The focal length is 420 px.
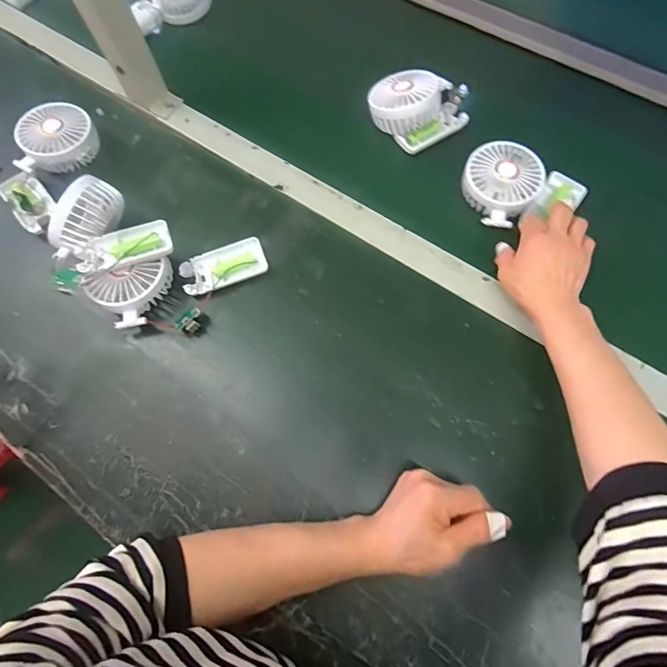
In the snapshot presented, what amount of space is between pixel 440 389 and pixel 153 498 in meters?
0.300

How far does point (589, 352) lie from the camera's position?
35.2cm

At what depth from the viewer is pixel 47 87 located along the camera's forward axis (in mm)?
580

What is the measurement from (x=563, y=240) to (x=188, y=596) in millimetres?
458

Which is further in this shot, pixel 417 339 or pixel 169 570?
pixel 417 339

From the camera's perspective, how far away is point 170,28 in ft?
2.029

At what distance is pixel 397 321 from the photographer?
0.460m

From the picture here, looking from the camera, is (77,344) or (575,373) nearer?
(575,373)

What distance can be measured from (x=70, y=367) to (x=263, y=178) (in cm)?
31.0

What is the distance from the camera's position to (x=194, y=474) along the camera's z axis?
0.420m

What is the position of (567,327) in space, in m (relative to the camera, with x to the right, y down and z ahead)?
(0.203, -0.008, 0.371)

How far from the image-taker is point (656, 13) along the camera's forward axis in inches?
27.82

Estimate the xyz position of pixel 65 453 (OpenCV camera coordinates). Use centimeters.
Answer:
(-26.9, 11.9, 43.1)

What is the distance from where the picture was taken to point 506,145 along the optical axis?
0.489 metres

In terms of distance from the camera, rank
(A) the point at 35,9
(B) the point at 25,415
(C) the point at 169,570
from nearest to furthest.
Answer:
(C) the point at 169,570
(B) the point at 25,415
(A) the point at 35,9

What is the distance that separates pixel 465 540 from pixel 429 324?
207 mm

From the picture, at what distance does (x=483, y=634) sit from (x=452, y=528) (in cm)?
11.4

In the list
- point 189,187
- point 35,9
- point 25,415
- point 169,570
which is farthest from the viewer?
point 35,9

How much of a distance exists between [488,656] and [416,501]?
15.0 cm

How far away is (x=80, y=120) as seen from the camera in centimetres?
51.1

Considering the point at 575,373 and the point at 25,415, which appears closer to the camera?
the point at 575,373

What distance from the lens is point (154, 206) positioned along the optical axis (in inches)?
20.77

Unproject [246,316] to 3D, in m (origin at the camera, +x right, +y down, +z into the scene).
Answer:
(-0.096, -0.021, 0.469)
